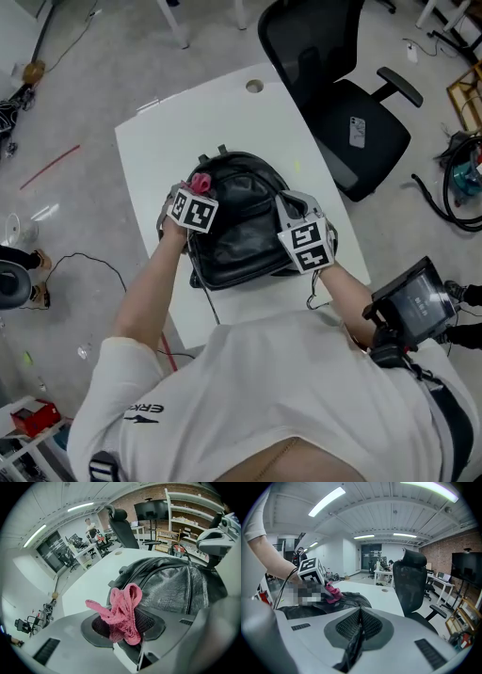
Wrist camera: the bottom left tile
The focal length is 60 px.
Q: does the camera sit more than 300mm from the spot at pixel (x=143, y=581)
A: nope
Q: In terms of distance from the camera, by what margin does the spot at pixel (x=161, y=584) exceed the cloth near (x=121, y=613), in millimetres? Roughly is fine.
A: 64mm
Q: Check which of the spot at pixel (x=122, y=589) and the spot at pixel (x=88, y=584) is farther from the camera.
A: the spot at pixel (x=88, y=584)
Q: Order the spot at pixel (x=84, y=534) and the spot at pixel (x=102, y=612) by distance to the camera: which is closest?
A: the spot at pixel (x=102, y=612)
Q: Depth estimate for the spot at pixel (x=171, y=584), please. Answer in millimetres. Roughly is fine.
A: 118mm
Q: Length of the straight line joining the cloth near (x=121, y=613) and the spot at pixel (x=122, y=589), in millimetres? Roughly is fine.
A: 92mm
